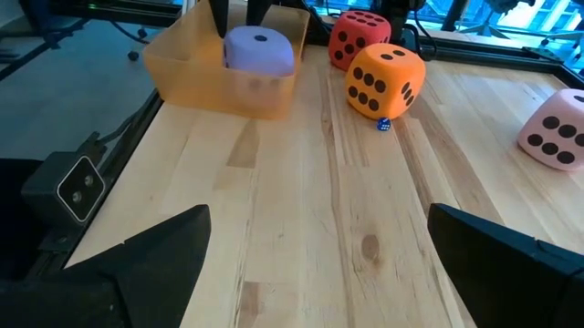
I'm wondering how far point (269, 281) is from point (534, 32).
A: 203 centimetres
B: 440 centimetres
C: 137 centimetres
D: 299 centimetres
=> B
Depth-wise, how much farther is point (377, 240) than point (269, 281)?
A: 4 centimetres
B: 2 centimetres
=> A
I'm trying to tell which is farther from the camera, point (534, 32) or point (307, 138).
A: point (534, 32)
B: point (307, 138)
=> A
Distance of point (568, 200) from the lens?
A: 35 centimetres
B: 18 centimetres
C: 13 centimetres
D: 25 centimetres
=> A
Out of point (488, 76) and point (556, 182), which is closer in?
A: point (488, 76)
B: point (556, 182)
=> B
